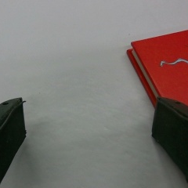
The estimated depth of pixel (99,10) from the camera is 15.9 cm.
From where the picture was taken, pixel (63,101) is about 11.4 cm away.
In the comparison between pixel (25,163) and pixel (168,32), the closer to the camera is pixel (25,163).
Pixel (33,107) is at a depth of 11.1 cm.
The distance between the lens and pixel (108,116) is 11.0 cm.
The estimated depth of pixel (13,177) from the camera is 9.1 cm.
